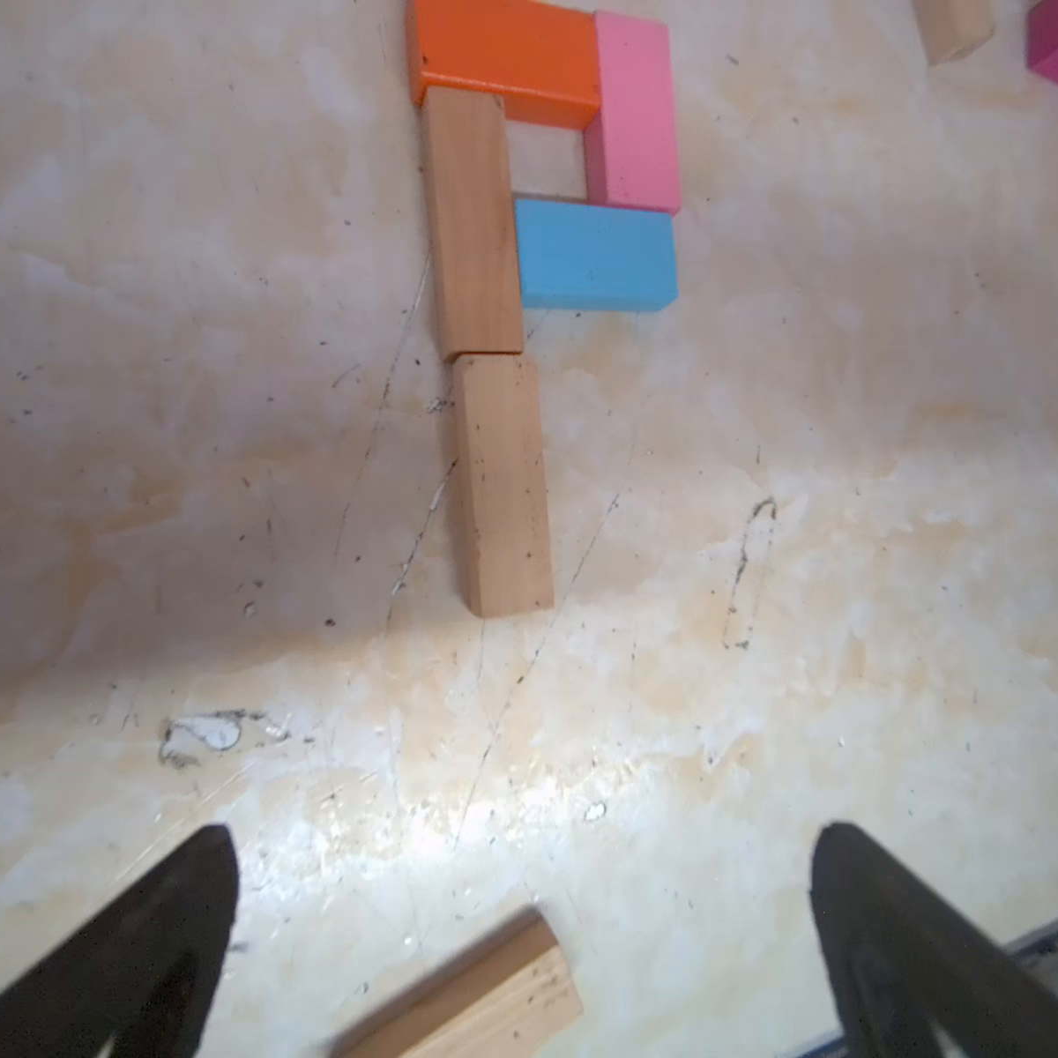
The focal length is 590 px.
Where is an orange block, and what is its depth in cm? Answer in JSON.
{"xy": [516, 49], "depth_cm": 18.7}
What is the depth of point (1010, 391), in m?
0.282
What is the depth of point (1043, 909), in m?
0.282
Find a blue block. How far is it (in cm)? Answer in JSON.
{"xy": [598, 258], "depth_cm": 19.6}
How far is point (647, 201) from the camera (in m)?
0.202
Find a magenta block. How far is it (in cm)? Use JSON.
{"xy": [633, 130], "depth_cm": 20.1}
